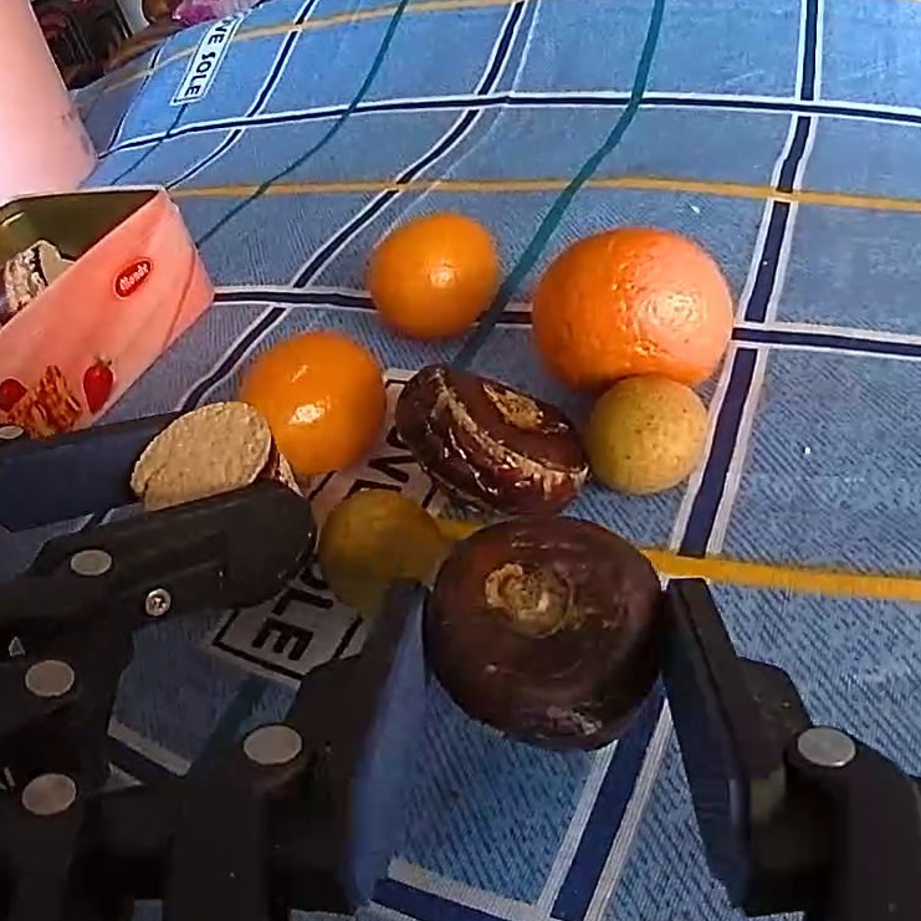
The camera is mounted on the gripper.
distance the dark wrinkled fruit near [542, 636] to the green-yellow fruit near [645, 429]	0.06 meters.
